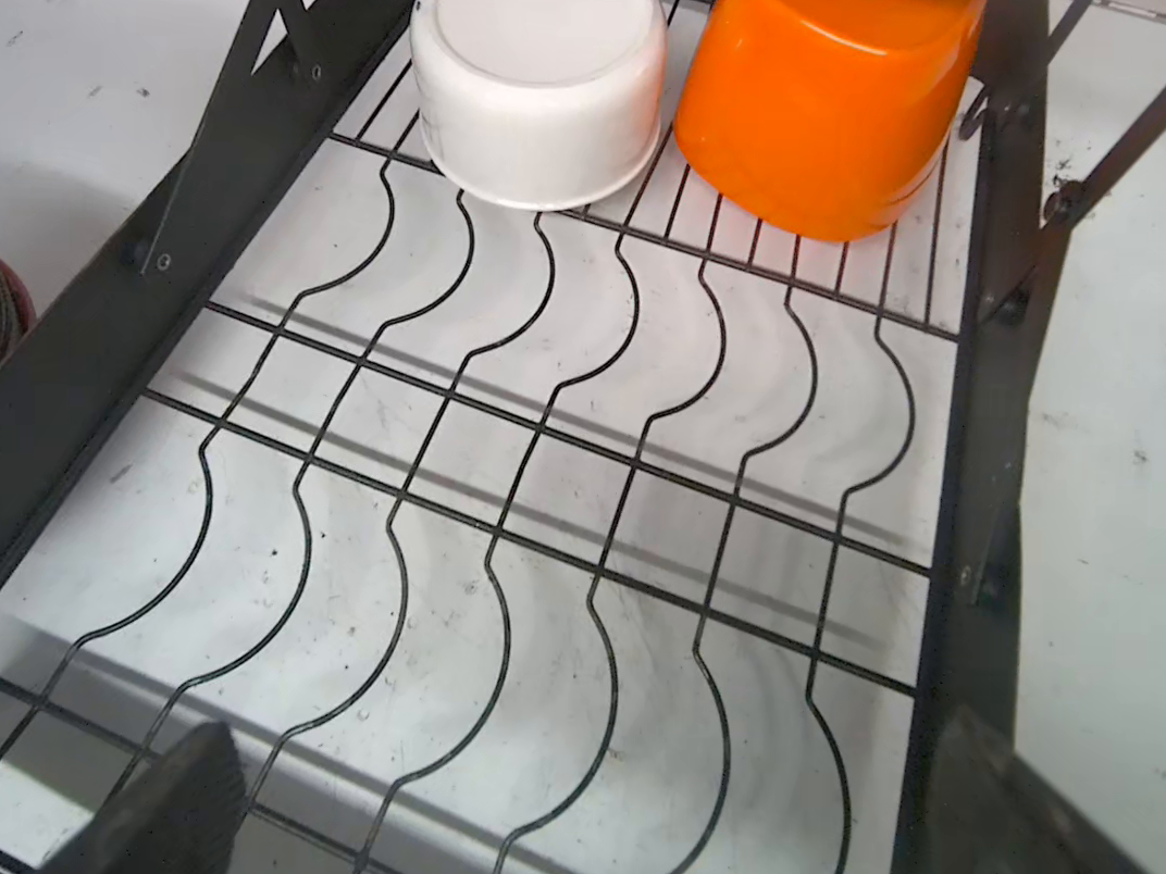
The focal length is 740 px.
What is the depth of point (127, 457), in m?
0.27
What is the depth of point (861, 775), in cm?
23.0
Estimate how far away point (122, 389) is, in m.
0.25
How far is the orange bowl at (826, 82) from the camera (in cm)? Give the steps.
True size ≈ 9.5 cm
Edges: (711, 16), (955, 111)
Apparent size = √((955 − 711)² + (111 − 16)²) = 262 px
Depth = focal length × true size ÷ apparent size = 740 × 9.5 ÷ 262 = 26.8 cm
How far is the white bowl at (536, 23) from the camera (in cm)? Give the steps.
True size ≈ 9.3 cm
Edges: (417, 80), (663, 61)
Apparent size = √((663 − 417)² + (80 − 61)²) = 247 px
Depth = focal length × true size ÷ apparent size = 740 × 9.3 ÷ 247 = 27.9 cm
